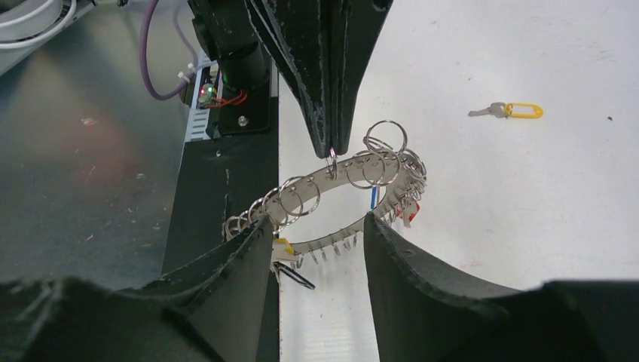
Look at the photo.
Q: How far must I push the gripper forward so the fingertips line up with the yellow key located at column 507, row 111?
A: about 26.1 centimetres
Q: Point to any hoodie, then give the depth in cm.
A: hoodie not visible
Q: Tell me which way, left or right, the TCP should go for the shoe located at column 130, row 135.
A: shoe not visible
